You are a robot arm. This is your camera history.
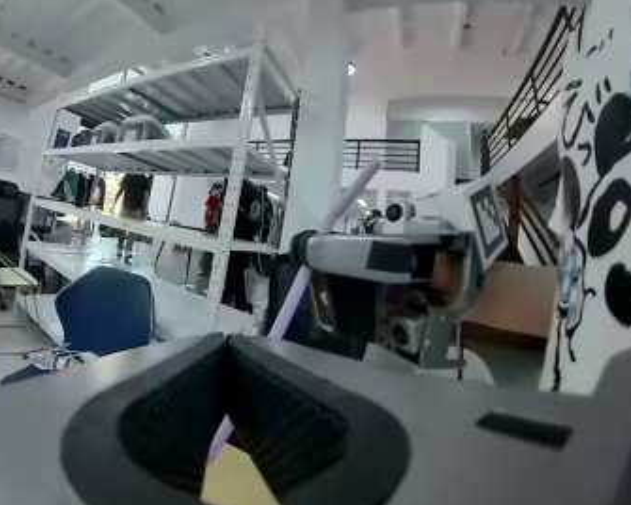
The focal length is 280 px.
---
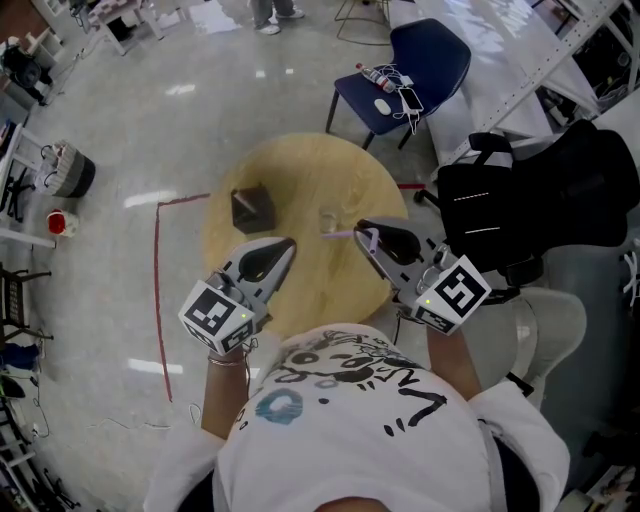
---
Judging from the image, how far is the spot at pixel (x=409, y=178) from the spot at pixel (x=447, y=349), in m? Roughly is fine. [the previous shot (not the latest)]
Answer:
7.85
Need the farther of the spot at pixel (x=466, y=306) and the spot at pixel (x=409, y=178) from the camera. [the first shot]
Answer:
spot at pixel (x=409, y=178)
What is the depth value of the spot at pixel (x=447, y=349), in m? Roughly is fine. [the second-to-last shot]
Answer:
0.25
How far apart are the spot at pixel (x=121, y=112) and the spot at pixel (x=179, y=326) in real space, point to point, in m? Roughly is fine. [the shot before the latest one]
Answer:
1.82
